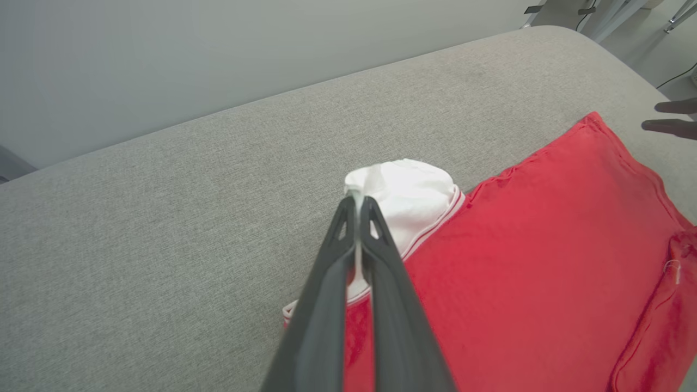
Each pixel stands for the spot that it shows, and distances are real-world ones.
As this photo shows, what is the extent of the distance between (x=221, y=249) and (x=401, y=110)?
0.728ft

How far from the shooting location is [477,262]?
214mm

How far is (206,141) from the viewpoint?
0.25 metres

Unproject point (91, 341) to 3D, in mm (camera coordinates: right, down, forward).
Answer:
(-171, 103, 165)

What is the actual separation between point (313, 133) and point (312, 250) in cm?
11.7

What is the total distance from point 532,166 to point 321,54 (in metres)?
0.34

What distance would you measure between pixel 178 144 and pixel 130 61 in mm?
154

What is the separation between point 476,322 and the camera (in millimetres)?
192

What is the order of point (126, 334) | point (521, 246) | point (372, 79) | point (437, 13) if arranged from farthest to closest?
1. point (437, 13)
2. point (372, 79)
3. point (521, 246)
4. point (126, 334)

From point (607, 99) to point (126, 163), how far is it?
574mm

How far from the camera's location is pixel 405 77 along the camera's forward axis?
324 mm

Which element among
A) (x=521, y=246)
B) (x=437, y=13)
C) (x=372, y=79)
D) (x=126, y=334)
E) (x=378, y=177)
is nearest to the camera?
(x=378, y=177)

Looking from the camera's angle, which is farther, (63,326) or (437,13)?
(437,13)

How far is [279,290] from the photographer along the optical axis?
0.19 m

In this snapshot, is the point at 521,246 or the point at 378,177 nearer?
the point at 378,177

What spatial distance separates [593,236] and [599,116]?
18.5cm

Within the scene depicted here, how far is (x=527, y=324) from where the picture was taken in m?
0.20

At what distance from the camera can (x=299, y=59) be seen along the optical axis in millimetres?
410

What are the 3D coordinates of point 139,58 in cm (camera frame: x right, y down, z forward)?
(-24.6, -15.2, 30.2)

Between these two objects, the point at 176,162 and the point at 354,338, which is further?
the point at 176,162

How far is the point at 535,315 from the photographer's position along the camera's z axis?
0.20m

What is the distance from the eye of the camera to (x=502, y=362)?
18.1cm

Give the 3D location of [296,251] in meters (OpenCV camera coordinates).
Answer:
(-0.040, 0.050, 0.206)
